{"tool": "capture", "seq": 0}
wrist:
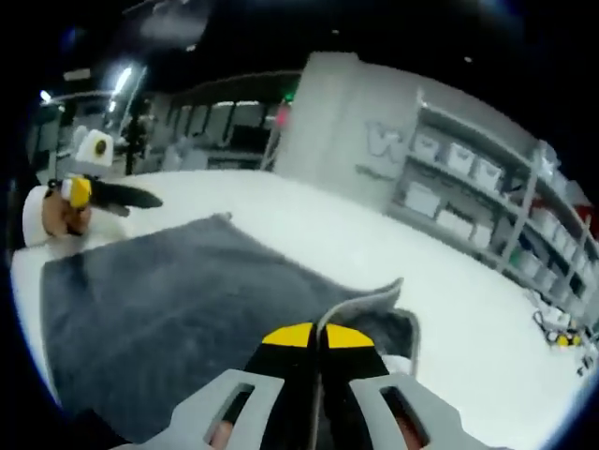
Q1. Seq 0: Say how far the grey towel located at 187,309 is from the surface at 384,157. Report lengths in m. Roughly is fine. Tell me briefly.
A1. Estimated: 2.6 m.

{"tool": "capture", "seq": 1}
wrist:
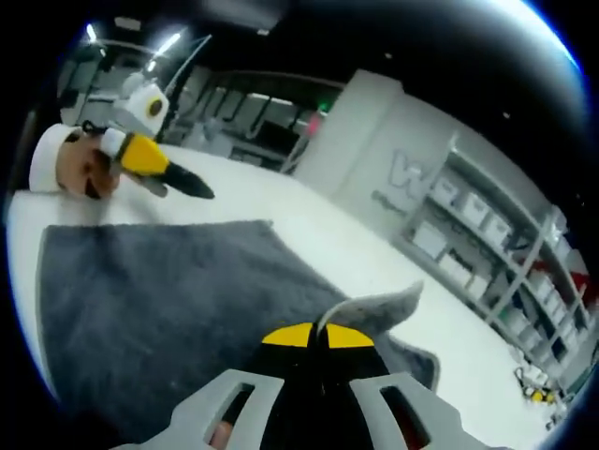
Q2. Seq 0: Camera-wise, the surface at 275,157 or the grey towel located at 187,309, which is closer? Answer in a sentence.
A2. The grey towel located at 187,309 is closer.

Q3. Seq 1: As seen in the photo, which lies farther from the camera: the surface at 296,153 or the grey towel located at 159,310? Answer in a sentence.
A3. The surface at 296,153 is further.

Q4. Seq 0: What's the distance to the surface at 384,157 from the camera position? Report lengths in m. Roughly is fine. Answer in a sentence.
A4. The surface at 384,157 sits about 2.3 m away.

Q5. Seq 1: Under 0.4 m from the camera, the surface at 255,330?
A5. Yep

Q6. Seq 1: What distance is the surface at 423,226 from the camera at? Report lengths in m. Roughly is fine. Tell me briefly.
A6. 2.0 m.

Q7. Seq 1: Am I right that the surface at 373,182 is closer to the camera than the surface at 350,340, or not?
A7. Nope

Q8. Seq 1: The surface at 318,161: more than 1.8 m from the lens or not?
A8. Yep

